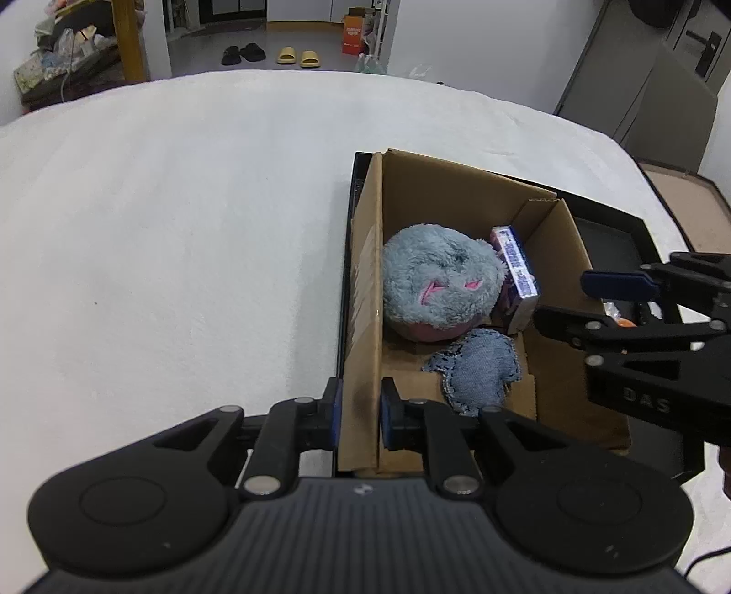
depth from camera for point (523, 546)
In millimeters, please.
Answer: Roughly 41 millimeters.
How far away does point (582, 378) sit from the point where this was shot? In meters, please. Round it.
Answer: Looks like 0.18 meters.
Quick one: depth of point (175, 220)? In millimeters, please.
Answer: Approximately 298 millimeters.
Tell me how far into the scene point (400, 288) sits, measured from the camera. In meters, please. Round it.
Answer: About 0.21 meters from the camera.
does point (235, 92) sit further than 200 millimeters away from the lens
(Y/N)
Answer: Y
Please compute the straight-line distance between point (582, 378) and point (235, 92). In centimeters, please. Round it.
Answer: I'd say 60 centimeters.
